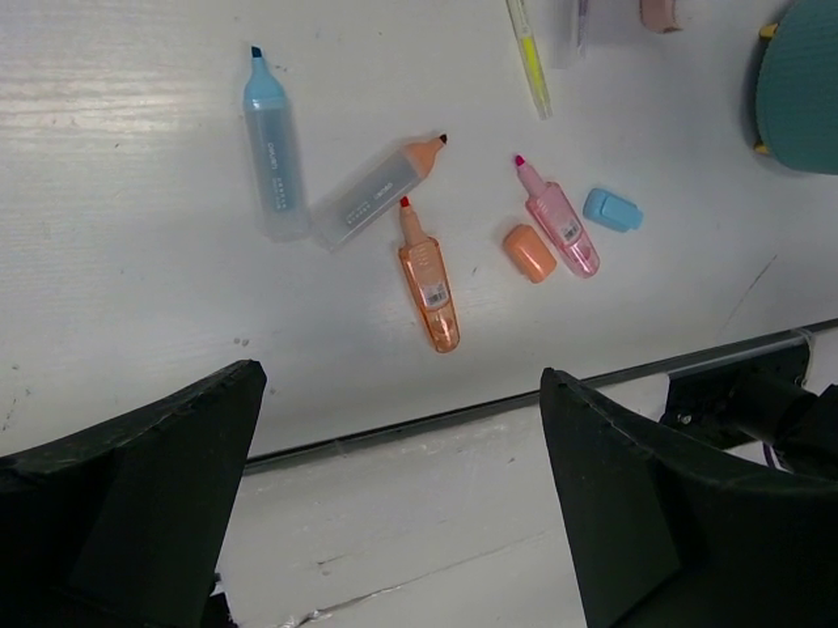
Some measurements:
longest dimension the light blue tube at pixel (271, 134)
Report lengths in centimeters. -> 10.3 cm
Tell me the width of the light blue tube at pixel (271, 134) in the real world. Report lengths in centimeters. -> 2.4 cm
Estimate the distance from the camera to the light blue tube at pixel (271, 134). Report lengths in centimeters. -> 28.0 cm
